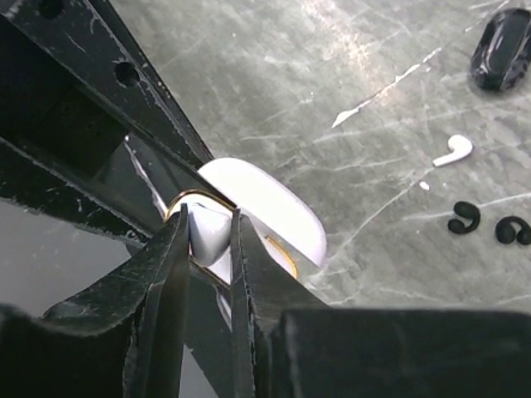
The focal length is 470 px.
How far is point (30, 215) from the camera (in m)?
0.483
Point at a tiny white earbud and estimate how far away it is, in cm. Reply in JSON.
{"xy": [459, 144], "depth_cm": 38.0}
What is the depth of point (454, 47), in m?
0.387
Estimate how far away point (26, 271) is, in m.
0.480
